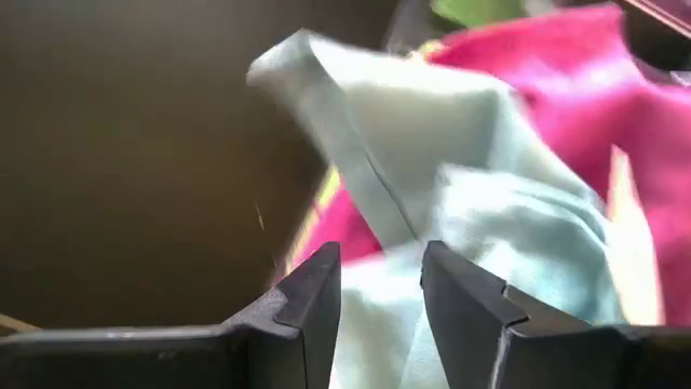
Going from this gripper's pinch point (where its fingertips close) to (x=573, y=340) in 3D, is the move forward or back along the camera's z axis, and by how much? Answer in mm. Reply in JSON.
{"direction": "back", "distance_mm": 66}

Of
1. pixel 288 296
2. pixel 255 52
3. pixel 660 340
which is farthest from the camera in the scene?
pixel 255 52

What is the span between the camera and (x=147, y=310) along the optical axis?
24.8 cm

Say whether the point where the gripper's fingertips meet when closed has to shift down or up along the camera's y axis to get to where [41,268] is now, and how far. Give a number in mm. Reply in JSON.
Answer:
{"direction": "down", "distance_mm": 34}

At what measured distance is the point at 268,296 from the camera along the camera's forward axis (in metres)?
0.07

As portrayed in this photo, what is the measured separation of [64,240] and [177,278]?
8.1 cm

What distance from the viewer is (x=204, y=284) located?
24.2cm

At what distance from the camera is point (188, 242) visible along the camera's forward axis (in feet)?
0.77

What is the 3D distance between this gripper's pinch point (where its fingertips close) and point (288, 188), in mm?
128

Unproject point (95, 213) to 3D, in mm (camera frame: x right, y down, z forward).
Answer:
(-171, 13, 233)

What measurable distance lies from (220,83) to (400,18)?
0.11m

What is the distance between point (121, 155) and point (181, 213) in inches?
2.07

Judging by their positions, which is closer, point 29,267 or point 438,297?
point 438,297

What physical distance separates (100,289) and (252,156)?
14.8cm

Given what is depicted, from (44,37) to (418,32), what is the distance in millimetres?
223

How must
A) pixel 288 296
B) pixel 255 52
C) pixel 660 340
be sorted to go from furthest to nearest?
pixel 255 52 → pixel 288 296 → pixel 660 340

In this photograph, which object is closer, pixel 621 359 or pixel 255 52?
pixel 621 359

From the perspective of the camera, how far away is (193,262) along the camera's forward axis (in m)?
0.24

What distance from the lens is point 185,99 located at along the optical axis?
8.44 inches

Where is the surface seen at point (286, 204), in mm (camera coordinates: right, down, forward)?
(-42, 7, 227)

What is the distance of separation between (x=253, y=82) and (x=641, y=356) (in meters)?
0.21

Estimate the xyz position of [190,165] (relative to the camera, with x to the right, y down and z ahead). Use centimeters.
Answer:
(-10.3, -1.8, 22.4)

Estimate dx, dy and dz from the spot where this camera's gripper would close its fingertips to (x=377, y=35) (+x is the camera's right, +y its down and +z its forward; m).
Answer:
(0.005, -0.111, 0.094)

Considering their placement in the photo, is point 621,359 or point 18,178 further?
point 18,178

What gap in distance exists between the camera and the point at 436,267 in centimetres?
8.9

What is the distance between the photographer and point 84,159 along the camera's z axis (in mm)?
224

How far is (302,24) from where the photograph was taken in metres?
0.20
